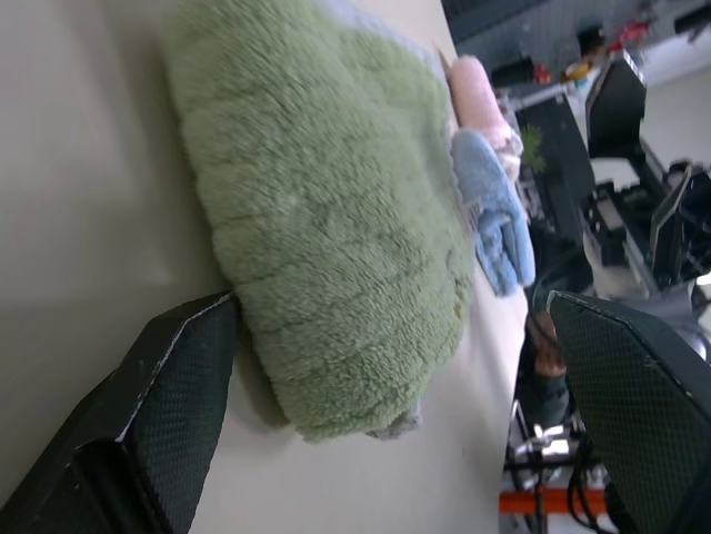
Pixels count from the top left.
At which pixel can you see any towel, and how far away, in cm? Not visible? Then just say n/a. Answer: (332, 211), 9 centimeters
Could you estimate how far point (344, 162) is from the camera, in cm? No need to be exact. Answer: 9 centimeters
